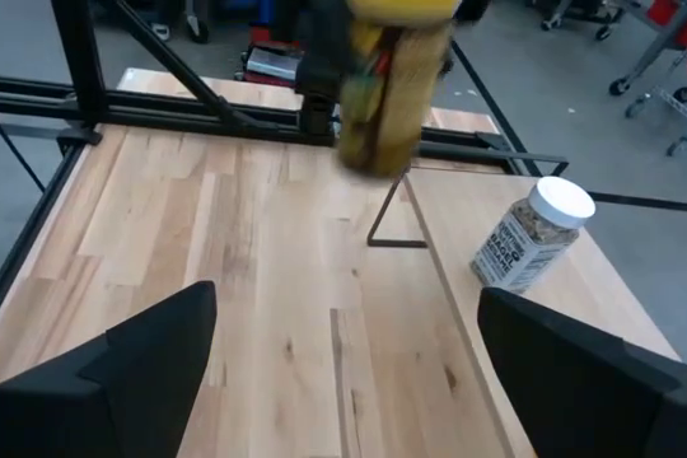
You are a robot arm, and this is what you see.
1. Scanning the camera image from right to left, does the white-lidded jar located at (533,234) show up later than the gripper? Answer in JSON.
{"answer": "no"}
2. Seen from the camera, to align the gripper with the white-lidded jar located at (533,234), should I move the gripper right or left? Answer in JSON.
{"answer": "right"}
